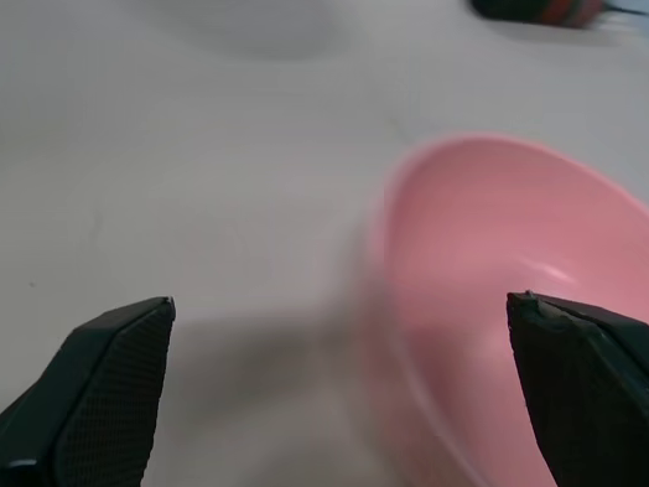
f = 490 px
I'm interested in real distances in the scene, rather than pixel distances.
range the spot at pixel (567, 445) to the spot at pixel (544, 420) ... 0.3 inches
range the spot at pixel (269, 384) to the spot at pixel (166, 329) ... 2.3 inches
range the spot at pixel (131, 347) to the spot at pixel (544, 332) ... 2.8 inches
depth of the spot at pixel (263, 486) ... 5.0 inches
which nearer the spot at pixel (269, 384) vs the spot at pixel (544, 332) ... the spot at pixel (544, 332)
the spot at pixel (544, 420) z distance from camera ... 3.4 inches
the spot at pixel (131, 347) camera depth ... 3.0 inches
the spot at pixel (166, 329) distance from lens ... 3.7 inches
